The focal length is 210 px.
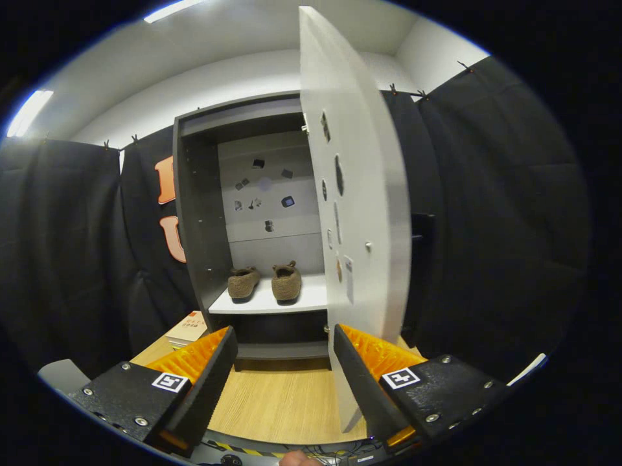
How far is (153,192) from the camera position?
89.3 centimetres

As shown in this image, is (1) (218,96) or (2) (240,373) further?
(1) (218,96)

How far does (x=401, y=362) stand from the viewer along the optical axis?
8.4 centimetres

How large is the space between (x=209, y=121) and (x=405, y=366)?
0.634m

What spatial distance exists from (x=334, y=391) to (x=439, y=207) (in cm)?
96.8

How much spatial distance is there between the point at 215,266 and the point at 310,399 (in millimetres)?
547

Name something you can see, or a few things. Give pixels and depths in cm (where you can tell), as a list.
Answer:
- wooden bench [277,400]
- cabinet door [361,194]
- shoe cabinet [195,213]: 50.8 cm

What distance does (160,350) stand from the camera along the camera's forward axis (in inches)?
22.34

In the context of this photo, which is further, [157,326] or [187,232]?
[157,326]

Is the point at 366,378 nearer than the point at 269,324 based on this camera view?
Yes

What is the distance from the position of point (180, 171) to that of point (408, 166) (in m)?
0.914

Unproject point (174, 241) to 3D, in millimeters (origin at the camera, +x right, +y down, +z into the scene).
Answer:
(-673, 40, 897)

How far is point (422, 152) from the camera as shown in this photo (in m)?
0.855

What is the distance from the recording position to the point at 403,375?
6.6 centimetres

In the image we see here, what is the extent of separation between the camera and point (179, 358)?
0.258 feet

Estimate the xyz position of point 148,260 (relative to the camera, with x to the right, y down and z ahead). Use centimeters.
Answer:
(-87.8, 16.6, 90.2)

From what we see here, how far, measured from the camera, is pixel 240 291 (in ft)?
1.711

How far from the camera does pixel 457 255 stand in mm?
864
